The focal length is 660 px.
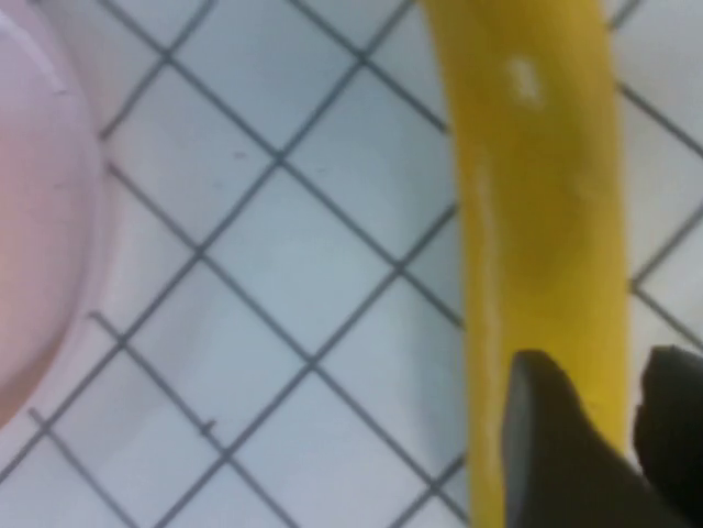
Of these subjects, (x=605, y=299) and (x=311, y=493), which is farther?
(x=311, y=493)

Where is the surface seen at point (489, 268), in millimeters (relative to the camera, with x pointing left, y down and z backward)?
(-40, -3, -190)

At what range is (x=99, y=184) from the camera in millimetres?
234

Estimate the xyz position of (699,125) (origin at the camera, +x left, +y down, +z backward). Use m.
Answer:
(-0.100, -0.044, -0.193)

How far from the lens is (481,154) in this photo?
188 millimetres

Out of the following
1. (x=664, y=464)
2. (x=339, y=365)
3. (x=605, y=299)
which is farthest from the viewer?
(x=339, y=365)

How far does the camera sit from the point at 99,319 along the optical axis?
232 mm

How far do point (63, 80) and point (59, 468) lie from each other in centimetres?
13.6

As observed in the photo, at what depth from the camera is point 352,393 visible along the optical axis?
0.211m

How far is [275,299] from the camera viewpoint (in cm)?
21.8

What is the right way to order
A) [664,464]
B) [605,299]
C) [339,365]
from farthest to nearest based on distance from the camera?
1. [339,365]
2. [605,299]
3. [664,464]

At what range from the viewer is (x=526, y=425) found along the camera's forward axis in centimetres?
9.1

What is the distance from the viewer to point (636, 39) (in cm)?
19.8

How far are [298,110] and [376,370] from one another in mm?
88

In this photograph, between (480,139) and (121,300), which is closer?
(480,139)

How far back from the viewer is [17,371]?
0.239 meters

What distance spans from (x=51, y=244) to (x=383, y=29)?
0.448 ft

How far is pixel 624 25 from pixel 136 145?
161 mm

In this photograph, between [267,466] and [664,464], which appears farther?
[267,466]

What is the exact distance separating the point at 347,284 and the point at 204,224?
0.053 metres

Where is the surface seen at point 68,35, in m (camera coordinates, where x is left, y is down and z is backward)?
(0.099, -0.086, -0.238)

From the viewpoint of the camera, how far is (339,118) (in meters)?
0.216

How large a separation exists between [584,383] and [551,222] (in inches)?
1.72
